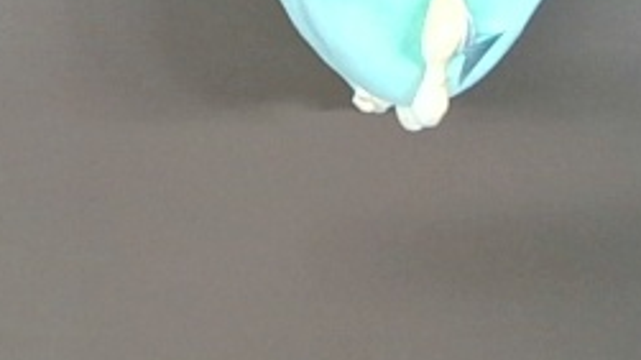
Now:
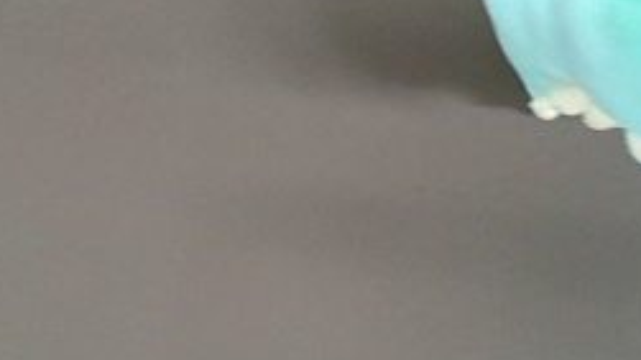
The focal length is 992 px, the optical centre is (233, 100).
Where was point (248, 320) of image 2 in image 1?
[145, 341]
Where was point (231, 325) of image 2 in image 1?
[130, 348]
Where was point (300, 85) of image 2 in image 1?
[150, 116]
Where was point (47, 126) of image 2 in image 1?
out of view
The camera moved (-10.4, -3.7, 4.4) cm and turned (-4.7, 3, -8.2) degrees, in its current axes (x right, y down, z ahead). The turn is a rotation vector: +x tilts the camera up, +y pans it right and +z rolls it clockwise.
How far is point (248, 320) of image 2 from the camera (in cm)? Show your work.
In image 1: (145, 341)
Lens distortion: small
Corrected for the turn = (145, 341) rotated by (4.7, -3, 8.2) degrees = (67, 239)
Shift in x = 67 - 248 = -181 px
Pixels from centre = 67 - 233 = -166 px
Depth = (focal length × move right - pixels from centre × move ahead) / shift = (992 × (-10.4) - (-166) × 4.4) / (-181) = (-10316.8 - (-730.4)) / (-181) = -9586.4 / (-181) = 53.0 cm
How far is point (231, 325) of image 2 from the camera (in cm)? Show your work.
In image 1: (130, 348)
Lens distortion: small
Corrected for the turn = (130, 348) rotated by (4.7, -3, 8.2) degrees = (51, 244)
Shift in x = 51 - 231 = -180 px
Pixels from centre = 51 - 233 = -182 px
Depth = (focal length × move right - pixels from centre × move ahead) / shift = (992 × (-10.4) - (-182) × 4.4) / (-180) = (-10316.8 - (-800.8)) / (-180) = -9516 / (-180) = 52.9 cm
